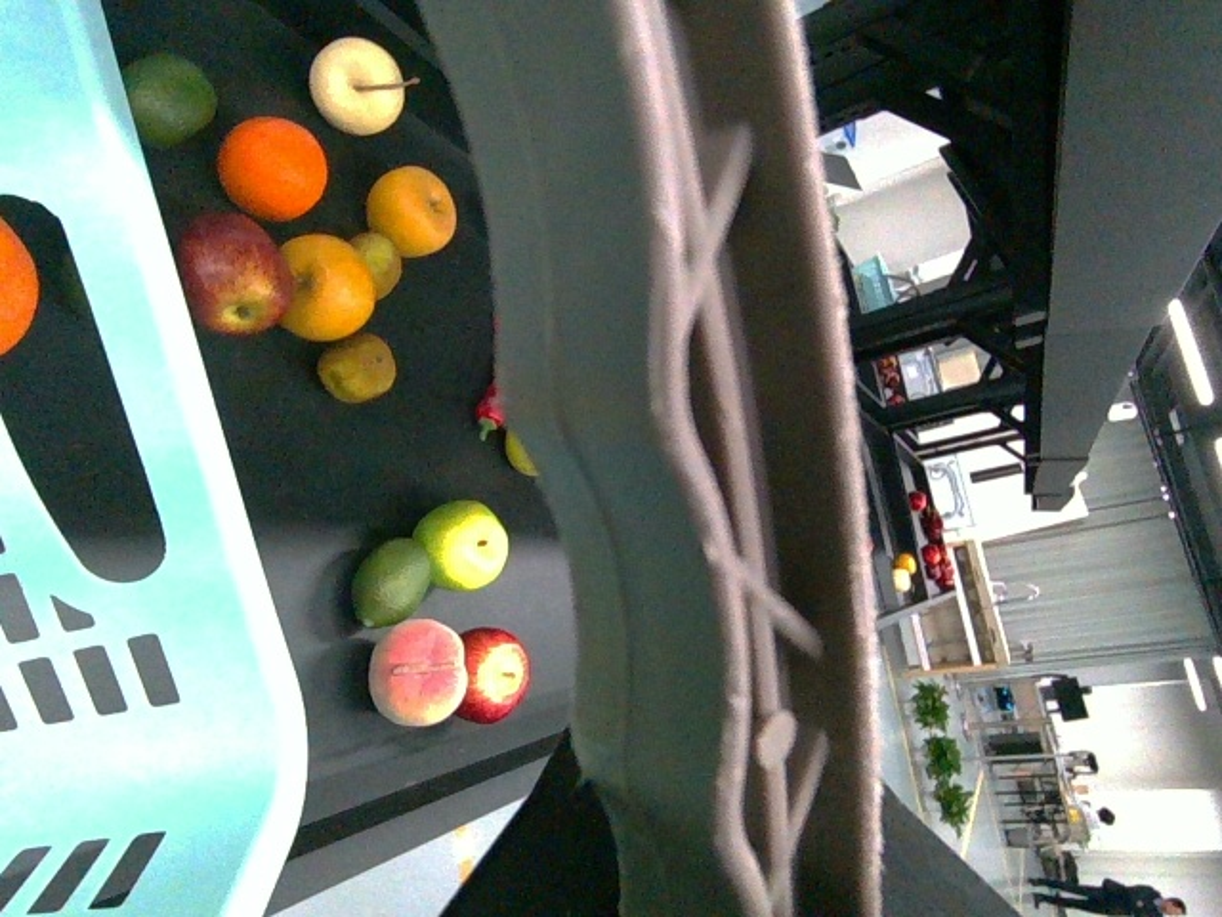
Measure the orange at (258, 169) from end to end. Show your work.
Physical span ≈ 7.7 cm
Endpoints: (218, 169), (327, 169)
Span in the image = 327 - 218 = 109 px
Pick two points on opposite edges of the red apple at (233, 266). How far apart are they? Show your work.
Physical span ≈ 8.2 cm
Endpoints: (218, 212), (252, 334)
Span in the image = √((252 - 218)² + (334 - 212)²) = 127 px
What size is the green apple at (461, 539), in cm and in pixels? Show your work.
Physical span ≈ 7.5 cm
Endpoints: (446, 505), (482, 585)
Span in the image = √((482 - 446)² + (585 - 505)²) = 88 px
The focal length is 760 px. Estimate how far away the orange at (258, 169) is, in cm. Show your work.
Depth = focal length · physical span / span in the image = 760 · 7.7 / 109 = 53.7 cm
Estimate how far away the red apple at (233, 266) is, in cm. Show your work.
Depth = focal length · physical span / span in the image = 760 · 8.2 / 127 = 49.1 cm
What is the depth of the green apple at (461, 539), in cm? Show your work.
Depth = focal length · physical span / span in the image = 760 · 7.5 / 88 = 64.8 cm
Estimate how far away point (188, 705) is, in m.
0.21
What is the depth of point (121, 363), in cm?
19.2
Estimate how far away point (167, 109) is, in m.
0.50
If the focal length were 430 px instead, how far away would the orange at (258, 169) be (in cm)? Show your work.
Depth = focal length · physical span / span in the image = 430 · 7.7 / 109 = 30.4 cm
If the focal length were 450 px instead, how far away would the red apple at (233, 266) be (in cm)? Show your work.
Depth = focal length · physical span / span in the image = 450 · 8.2 / 127 = 29.1 cm
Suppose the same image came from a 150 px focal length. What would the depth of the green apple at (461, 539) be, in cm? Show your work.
Depth = focal length · physical span / span in the image = 150 · 7.5 / 88 = 12.8 cm
